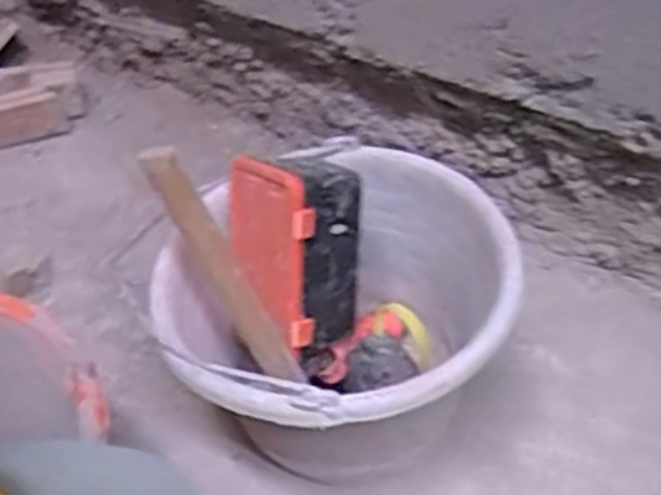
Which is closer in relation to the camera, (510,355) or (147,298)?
(147,298)

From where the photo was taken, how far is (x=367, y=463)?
620 millimetres

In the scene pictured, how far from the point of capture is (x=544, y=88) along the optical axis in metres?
0.693

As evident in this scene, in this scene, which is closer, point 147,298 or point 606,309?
point 147,298

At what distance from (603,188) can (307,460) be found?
0.332 metres

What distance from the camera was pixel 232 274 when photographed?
0.569 m

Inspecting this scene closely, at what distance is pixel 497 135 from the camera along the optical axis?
0.762 meters

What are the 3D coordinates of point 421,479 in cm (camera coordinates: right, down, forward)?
(6.6, 16.8, 64.7)

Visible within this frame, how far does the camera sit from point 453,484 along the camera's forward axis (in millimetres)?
645

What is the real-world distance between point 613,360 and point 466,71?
10.48 inches

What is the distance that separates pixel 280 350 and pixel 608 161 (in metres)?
0.310

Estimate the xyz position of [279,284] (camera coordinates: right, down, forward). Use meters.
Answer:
(-0.036, 0.026, 0.627)

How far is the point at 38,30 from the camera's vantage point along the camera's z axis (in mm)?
1044

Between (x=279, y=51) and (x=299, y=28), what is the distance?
6.2cm

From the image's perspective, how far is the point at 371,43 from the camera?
2.483ft

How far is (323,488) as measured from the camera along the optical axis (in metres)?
0.651

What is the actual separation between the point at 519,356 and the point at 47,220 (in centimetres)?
47.2

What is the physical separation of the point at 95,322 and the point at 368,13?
0.352 metres

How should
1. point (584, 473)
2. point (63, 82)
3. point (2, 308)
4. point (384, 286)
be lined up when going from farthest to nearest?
1. point (63, 82)
2. point (384, 286)
3. point (584, 473)
4. point (2, 308)

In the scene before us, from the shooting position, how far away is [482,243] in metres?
0.630

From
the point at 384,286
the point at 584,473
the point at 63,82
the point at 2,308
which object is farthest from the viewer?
the point at 63,82

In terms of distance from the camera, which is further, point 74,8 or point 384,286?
point 74,8

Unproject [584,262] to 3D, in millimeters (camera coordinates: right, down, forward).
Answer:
(227, 14, 798)
